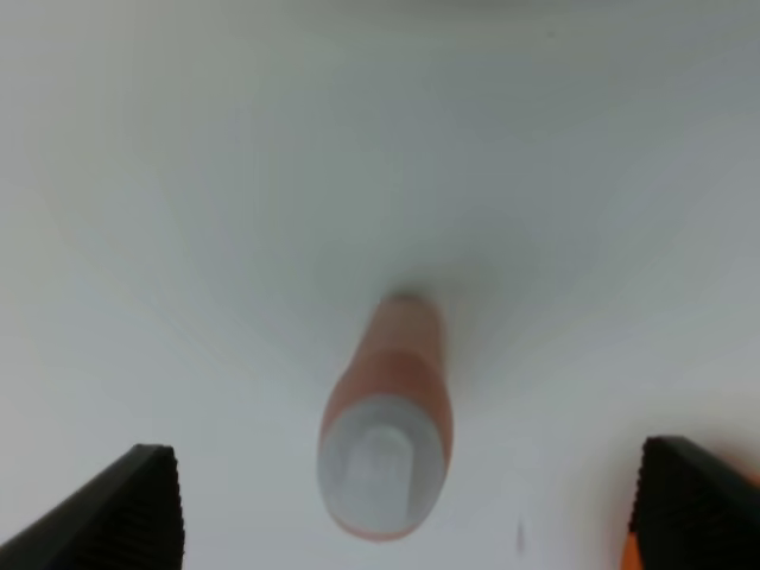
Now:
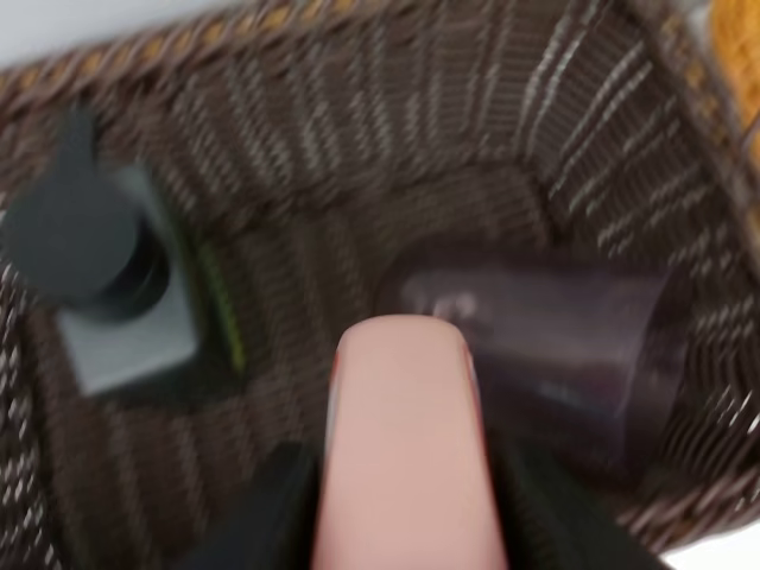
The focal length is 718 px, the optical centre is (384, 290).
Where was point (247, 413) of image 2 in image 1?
out of view
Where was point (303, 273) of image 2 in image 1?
out of view
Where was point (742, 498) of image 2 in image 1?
out of view
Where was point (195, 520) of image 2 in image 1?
out of view
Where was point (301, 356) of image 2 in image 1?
out of view
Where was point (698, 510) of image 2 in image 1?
out of view
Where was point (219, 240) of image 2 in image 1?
out of view
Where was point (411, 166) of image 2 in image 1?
out of view
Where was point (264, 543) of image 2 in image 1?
on the gripper
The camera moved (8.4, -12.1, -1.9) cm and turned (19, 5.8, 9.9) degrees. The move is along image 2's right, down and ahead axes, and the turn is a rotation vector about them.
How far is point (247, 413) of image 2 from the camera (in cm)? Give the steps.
Same point in image 1: out of view, so can't triangulate
Depth by eye ≈ 30.3 cm
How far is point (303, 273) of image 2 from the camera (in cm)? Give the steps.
Same point in image 1: out of view, so can't triangulate
Depth by eye ≈ 31.4 cm
